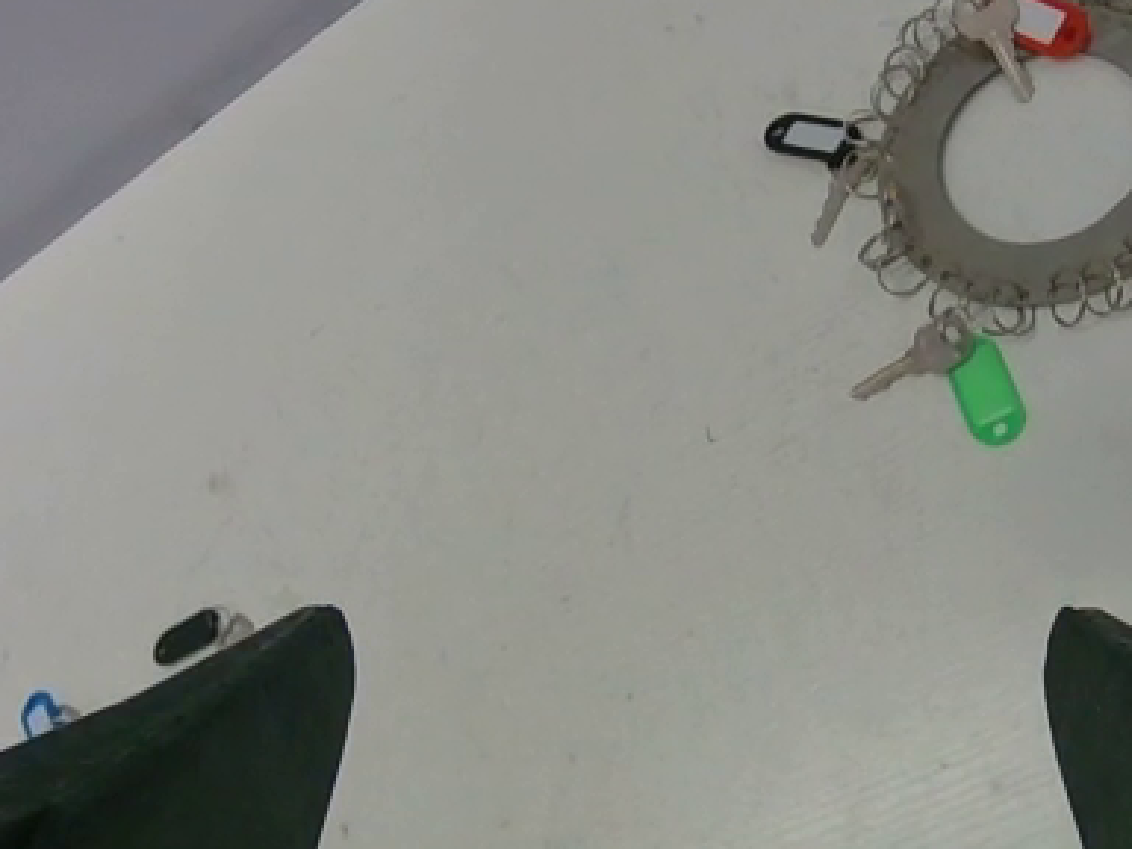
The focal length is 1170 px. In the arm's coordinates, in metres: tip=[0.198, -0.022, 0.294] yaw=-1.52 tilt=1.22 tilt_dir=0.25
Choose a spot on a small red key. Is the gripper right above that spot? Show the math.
Small red key: pixel (1056, 30)
Going straight down, the gripper lands at: (1110, 757)
Gap right in the image ≈ 0.008 m, after correcting for the viewing angle (in raw pixels, the point is left of the landing spot)
Gap up in the image ≈ 0.290 m
Image right, in the arm's axes = (cos(yaw), sin(yaw)) = (cos(-1.52), sin(-1.52)) = (0.051, -0.999)
Image up, in the arm's axes = (-sin(yaw), cos(yaw)) = (0.999, 0.051)
Move = gap right × image right + gap up × image up = 0.008 × (0.051, -0.999) + 0.290 × (0.999, 0.051) = (0.290, 0.007) m
Goal = tip + move = (0.198, -0.022) + (0.290, 0.007) = (0.488, -0.015) m
Distance to move = √(0.290² + 0.007²) = 0.290 m
Lined up (within 0.02 m)? 0.290 ≥ 0.02, so no
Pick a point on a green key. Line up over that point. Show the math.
Green key: pixel (983, 384)
Going straight down, the gripper lands at: (1110, 757)
Gap right in the image ≈ -0.036 m
Gap up in the image ≈ 0.144 m
Image right, in the arm's axes = (cos(yaw), sin(yaw)) = (cos(-1.52), sin(-1.52)) = (0.051, -0.999)
Image up, in the arm's axes = (-sin(yaw), cos(yaw)) = (0.999, 0.051)
Move = gap right × image right + gap up × image up = -0.036 × (0.051, -0.999) + 0.144 × (0.999, 0.051) = (0.142, 0.043) m
Goal = tip + move = (0.198, -0.022) + (0.142, 0.043) = (0.340, 0.021) m
Distance to move = √(0.142² + 0.043²) = 0.148 m
Lined up to begin with (within 0.02 m)? 0.148 ≥ 0.02, so no
